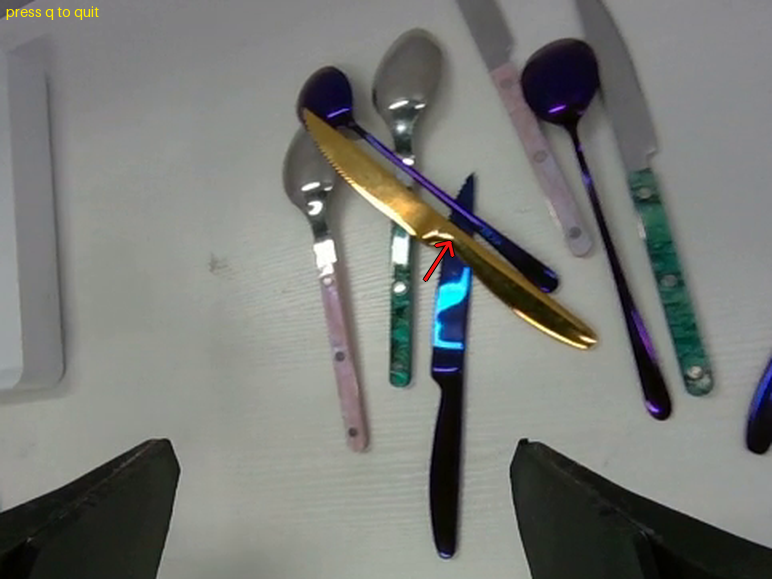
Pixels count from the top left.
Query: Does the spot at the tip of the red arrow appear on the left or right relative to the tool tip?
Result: Right.
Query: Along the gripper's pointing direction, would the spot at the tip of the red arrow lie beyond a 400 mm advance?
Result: Nope.
